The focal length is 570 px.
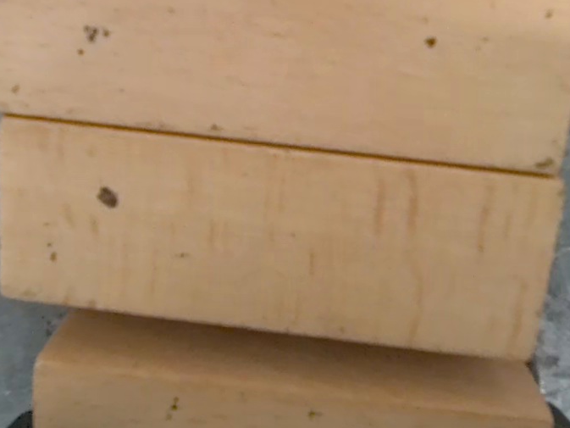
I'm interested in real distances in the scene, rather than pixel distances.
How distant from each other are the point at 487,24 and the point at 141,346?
65 mm

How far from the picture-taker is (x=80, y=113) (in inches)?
2.88

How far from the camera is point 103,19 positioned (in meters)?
0.07

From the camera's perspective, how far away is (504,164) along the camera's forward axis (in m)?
0.07

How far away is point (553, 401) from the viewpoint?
3.95 inches

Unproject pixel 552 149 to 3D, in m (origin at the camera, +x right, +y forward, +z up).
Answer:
(0.034, 0.072, 0.008)

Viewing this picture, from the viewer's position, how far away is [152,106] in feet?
0.24

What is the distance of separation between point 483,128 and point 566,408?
55 mm

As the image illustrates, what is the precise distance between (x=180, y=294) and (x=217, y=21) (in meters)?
0.04

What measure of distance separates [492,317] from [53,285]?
61 millimetres

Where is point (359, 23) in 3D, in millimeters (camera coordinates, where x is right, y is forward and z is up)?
(9, 67, 22)

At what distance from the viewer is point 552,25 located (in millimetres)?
66

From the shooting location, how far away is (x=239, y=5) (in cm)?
6.7

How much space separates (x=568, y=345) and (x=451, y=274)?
0.03m

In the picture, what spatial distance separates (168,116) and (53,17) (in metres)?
0.02

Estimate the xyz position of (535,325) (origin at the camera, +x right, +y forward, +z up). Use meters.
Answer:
(0.034, 0.080, -0.013)

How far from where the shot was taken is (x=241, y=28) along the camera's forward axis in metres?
0.07

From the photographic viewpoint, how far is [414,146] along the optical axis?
2.85 inches
